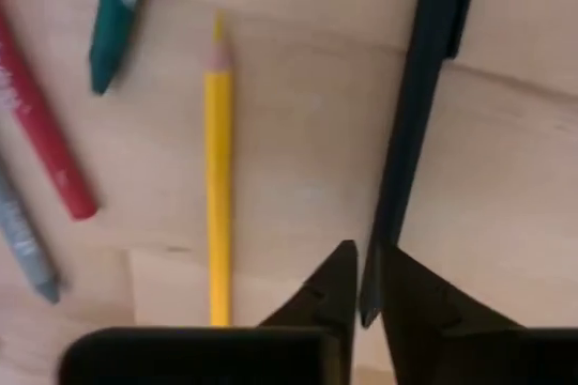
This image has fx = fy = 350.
### If the gripper moved sideways into the green crayon at <107, 40>, which side of the gripper, left or right, would trail behind the contact, as the camera sees it?
Options: right | left
right

### If the items were listed from top to bottom as they appear in the image, would the green crayon at <107, 40> come after the red crayon at <42, 122>?
Options: no | yes
no

### In an image editor, if I drag the gripper horizontally until it overlaps the grey crayon at <23, 246>, which direction, right or left, do I drag?
Options: right | left
left

